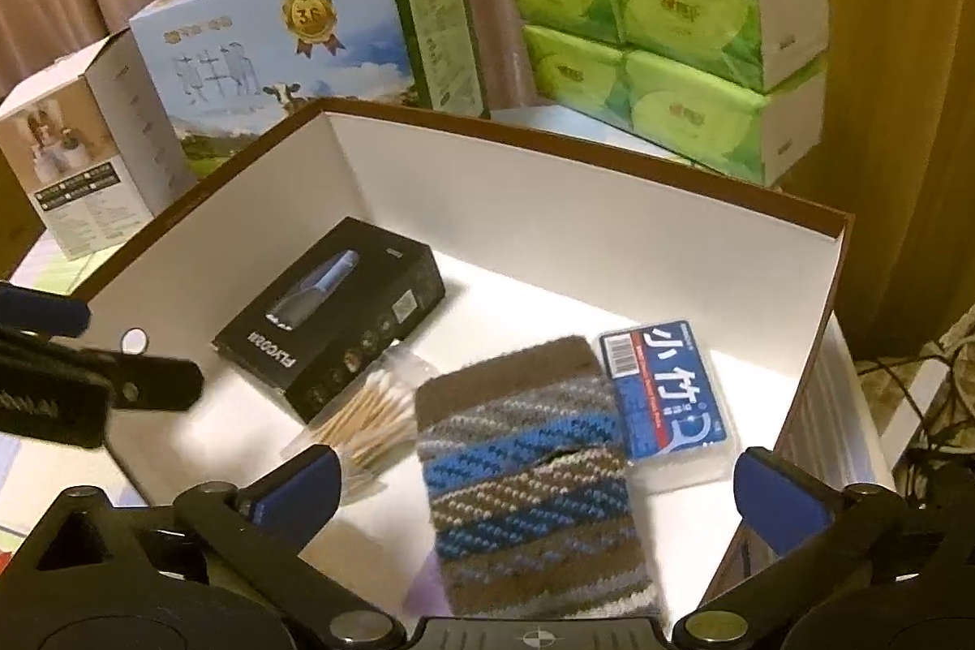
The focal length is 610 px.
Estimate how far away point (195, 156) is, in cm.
50.3
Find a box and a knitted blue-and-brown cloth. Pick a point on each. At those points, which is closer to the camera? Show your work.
Box: pixel (366, 284), depth ~ 34.5 cm
Knitted blue-and-brown cloth: pixel (519, 434), depth ~ 25.8 cm
Depths: 25.8 < 34.5
Answer: knitted blue-and-brown cloth
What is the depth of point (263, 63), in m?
0.415
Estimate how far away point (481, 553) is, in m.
0.236
